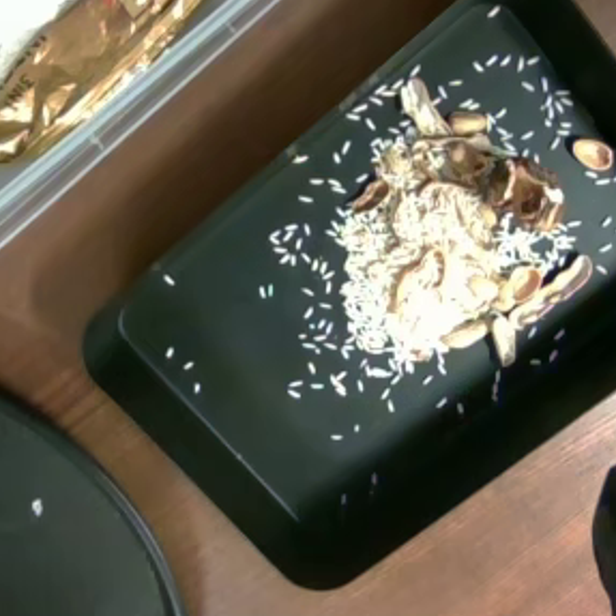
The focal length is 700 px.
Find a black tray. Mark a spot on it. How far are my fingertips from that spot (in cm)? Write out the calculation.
Where the fingertips would meet: at (258, 498), depth ≈ 9.5 cm
Black tray: at (331, 471), depth ≈ 38.2 cm
Ahead = object depth - fingertip depth = 38.2 - 9.5 = 28.7 cm
Right of the fingertips ≈ 3.9 cm
Down from the fingertips ≈ 9.1 cm
Total distance = √(ahead² + right² + down²) = √(28.7² + 3.9² + 9.1²) = 30.4 cm
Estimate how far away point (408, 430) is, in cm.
37.5
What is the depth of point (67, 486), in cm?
38.8
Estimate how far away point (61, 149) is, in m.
0.28
